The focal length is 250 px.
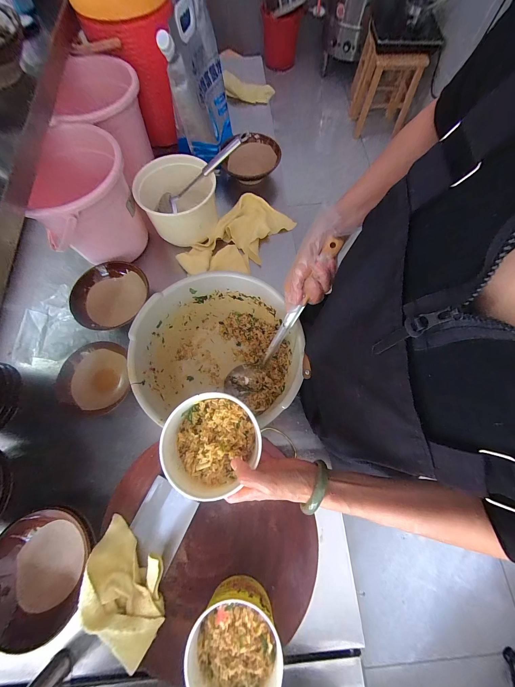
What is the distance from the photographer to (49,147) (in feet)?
1.887

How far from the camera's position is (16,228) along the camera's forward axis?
69.3 centimetres

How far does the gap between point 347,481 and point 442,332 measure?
0.248 m

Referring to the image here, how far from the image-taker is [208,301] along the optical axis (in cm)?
57.2

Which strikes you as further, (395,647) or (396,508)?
(395,647)

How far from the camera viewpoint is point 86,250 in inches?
24.23

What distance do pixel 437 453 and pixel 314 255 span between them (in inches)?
11.49

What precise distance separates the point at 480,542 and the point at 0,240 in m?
1.134

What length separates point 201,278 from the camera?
512 millimetres

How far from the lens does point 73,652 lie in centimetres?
46.4

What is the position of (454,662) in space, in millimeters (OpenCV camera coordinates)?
(871, 1406, 1106)

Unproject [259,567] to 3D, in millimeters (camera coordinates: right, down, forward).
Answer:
(3, 404, 453)

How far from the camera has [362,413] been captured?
24.2cm

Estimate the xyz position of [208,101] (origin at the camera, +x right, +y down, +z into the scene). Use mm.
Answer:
(-138, -676, 701)

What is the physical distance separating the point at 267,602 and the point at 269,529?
0.095m

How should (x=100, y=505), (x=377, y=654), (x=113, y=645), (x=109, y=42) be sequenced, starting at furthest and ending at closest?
(x=377, y=654)
(x=109, y=42)
(x=100, y=505)
(x=113, y=645)

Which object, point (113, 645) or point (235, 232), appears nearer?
point (113, 645)

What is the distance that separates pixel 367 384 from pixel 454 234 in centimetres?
13.0

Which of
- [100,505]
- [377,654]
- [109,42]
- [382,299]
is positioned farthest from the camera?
[377,654]

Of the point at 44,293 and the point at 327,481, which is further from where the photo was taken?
the point at 44,293

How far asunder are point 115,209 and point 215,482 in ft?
1.985

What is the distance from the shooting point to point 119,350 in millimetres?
575

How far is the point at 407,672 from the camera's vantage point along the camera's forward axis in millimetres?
1093
